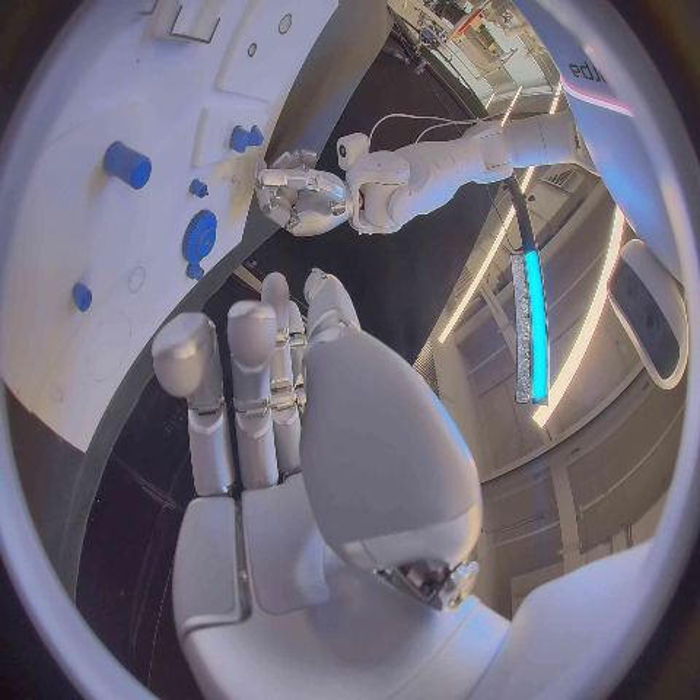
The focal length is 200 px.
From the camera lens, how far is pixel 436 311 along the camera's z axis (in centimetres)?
104.0

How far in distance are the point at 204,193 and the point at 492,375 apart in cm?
275.9

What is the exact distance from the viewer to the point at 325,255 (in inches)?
35.31

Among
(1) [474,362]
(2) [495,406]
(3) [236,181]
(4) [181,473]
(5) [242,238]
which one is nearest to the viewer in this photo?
(3) [236,181]

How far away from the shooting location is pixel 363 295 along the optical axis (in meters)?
0.997

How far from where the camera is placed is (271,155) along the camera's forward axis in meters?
0.282

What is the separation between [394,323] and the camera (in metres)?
1.078

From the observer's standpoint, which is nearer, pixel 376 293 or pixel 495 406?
pixel 376 293

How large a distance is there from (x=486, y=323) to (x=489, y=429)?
1.125 meters

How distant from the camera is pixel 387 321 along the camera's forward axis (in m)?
1.071

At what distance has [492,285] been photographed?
88.74 inches

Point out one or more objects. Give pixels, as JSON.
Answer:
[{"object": "long ceiling light strip", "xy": [535, 312]}]

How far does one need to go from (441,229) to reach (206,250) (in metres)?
0.967

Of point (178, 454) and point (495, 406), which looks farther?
point (495, 406)

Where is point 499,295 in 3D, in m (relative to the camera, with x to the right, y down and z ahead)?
(2.023, -0.558, 2.026)

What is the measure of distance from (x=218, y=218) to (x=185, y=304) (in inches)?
4.85

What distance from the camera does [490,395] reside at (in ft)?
6.477

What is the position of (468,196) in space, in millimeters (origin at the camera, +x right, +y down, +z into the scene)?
(621, -602, 737)
